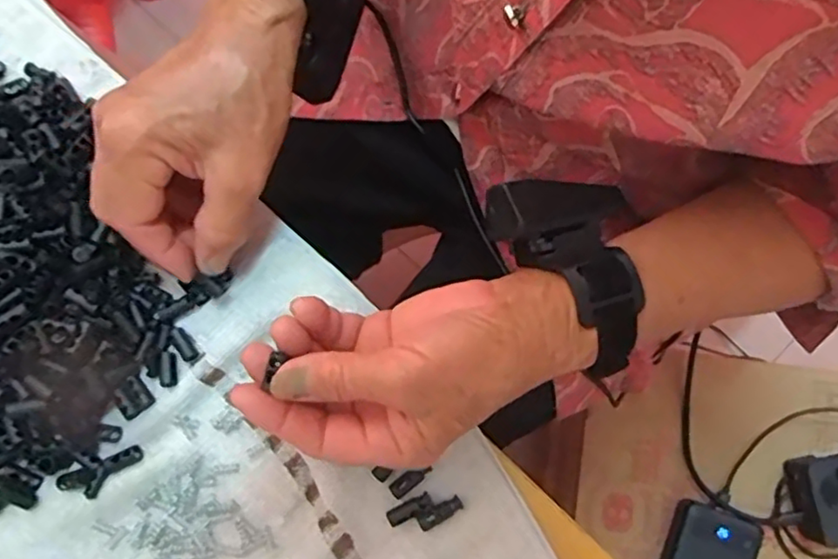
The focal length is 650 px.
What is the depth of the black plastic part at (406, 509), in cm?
33.7
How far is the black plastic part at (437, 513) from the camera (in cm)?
33.7
